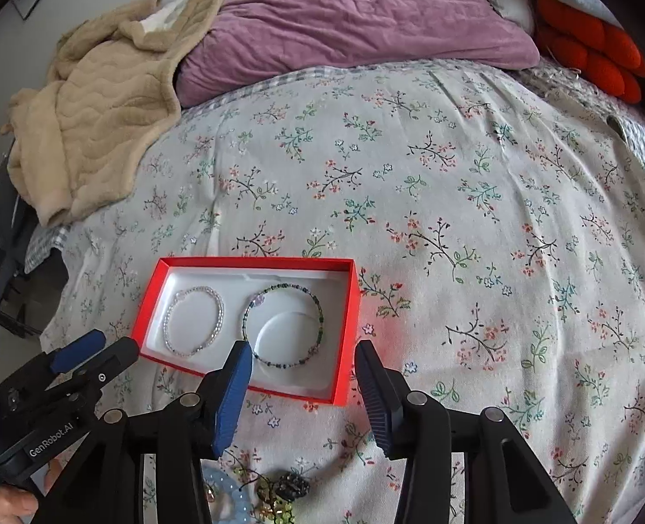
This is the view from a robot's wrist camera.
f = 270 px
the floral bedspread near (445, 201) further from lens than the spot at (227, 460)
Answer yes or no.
Yes.
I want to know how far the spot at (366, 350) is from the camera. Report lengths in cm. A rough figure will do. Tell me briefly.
From where the picture was taken, the spot at (366, 350) is about 11cm away.
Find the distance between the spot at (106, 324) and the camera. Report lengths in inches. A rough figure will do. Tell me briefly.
Relative to the camera, the spot at (106, 324) sits at a depth of 11in.
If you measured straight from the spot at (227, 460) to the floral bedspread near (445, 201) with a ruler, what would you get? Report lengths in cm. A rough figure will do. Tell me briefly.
The estimated distance from the floral bedspread near (445, 201) to the spot at (227, 460) is 30cm.
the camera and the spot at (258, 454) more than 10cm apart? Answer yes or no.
Yes.
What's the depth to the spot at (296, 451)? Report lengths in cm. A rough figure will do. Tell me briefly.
Seen from the camera, the spot at (296, 451) lies at a depth of 16cm.
